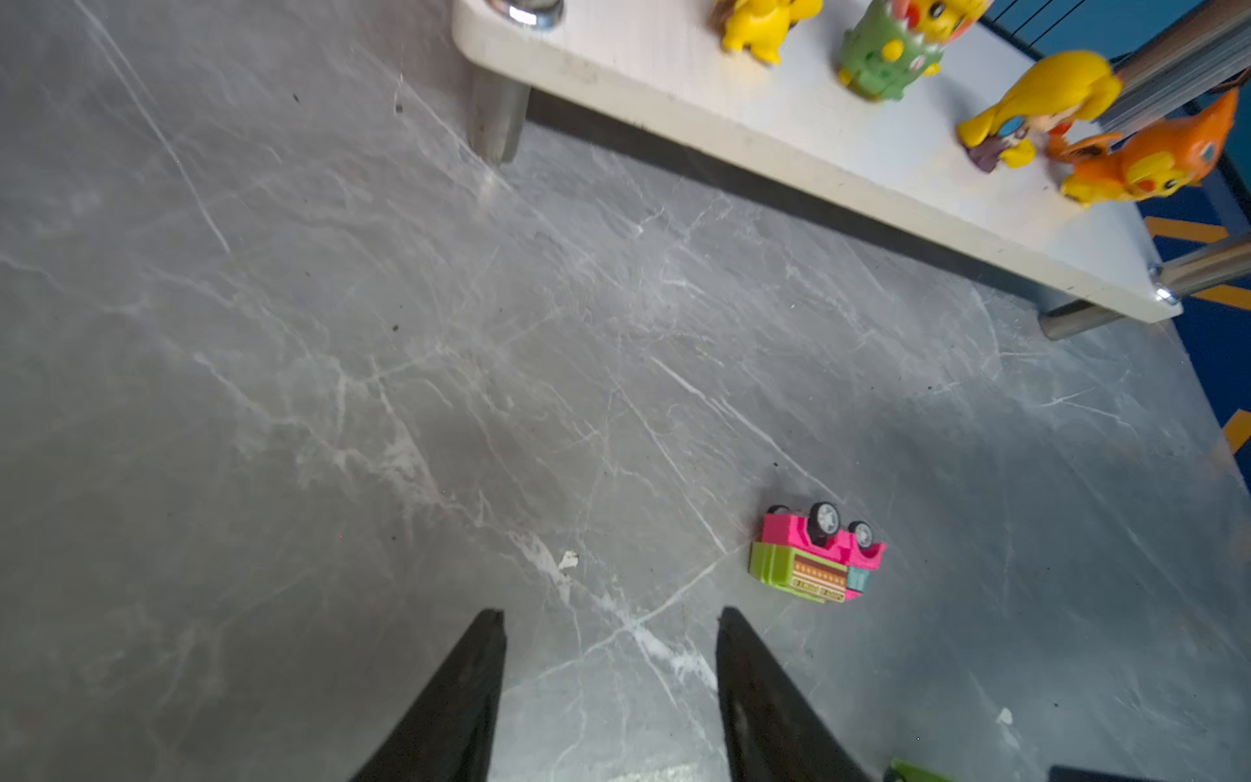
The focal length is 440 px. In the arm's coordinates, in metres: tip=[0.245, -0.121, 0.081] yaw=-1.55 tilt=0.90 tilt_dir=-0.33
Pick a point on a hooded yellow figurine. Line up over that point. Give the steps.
Hooded yellow figurine: at (1070, 88)
Where the gripper would land: (525, 606)
Gap right in the image ≈ 0.222 m
Gap up in the image ≈ 0.211 m
Image right, in the arm's axes = (cos(yaw), sin(yaw)) = (cos(-1.55), sin(-1.55)) = (0.021, -1.000)
Image up, in the arm's axes = (-sin(yaw), cos(yaw)) = (1.000, 0.021)
Move = gap right · image right + gap up · image up = 0.222 · (0.021, -1.000) + 0.211 · (1.000, 0.021) = (0.216, -0.218) m
New position = tip + move = (0.245, -0.121) + (0.216, -0.218) = (0.461, -0.339) m
Distance to move = √(0.216² + (-0.218)²) = 0.307 m
Lined up already (within 0.02 m)? 0.307 ≥ 0.02, so no
